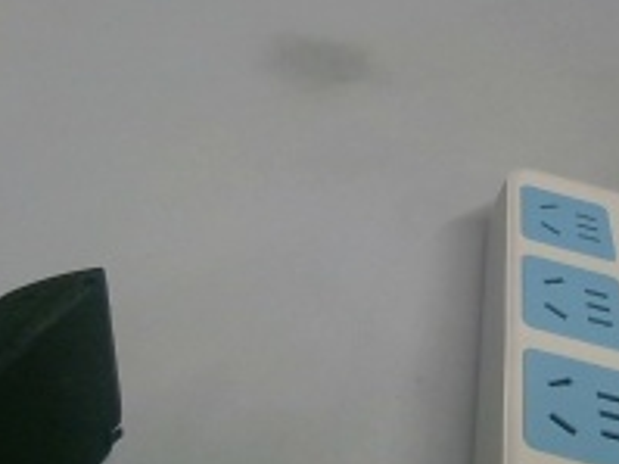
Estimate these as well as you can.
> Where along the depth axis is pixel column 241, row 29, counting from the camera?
38.3cm
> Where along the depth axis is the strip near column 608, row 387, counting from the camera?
17.7cm
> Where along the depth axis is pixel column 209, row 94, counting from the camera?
32.7cm
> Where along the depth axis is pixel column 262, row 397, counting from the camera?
20.1cm
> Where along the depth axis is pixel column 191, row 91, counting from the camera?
32.6cm
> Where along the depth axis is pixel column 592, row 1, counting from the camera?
51.1cm
